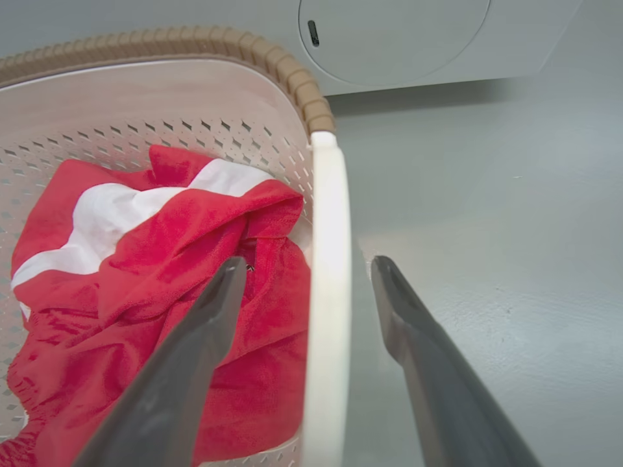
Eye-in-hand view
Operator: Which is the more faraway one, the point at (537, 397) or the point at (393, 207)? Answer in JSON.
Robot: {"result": "point at (393, 207)"}
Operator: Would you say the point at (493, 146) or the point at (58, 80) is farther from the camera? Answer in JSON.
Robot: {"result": "point at (493, 146)"}
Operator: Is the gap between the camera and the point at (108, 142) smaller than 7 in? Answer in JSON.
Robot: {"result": false}
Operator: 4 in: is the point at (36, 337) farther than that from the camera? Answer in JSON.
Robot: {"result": true}
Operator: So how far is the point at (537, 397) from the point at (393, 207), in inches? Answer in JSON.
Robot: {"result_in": 6.2}
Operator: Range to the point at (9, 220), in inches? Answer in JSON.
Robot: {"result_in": 9.0}
